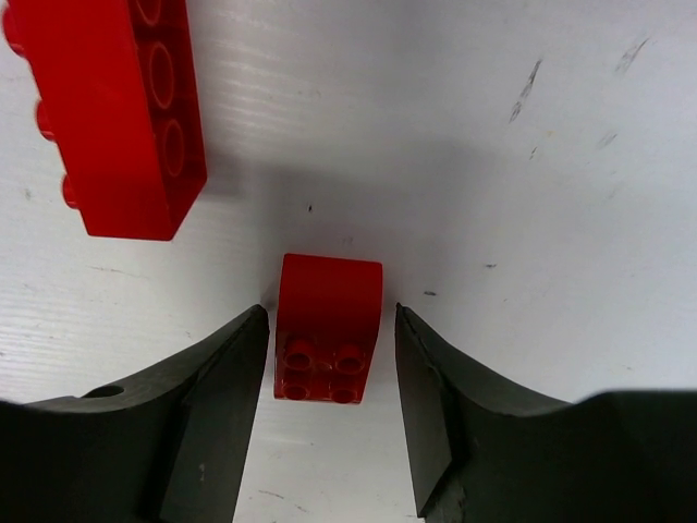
Q1. Rebuilding this photo as paper cutout layers, should the small red lego at [328, 316] be placed behind the long lego at [110, 109]?
A1. yes

Q2. Setting something down next to the long lego at [110, 109] but not between the small red lego at [328, 316] and the long lego at [110, 109], which side of the long lego at [110, 109] should it go, right or left?
A2. left

Q3. Suppose the long lego at [110, 109] is moved to where the small red lego at [328, 316] now sits. Which way does it go in the image, right or left?
A3. right

Q4. If a depth image from this camera shows near things brighter, would the small red lego at [328, 316] appear darker than the long lego at [110, 109]?
A4. yes

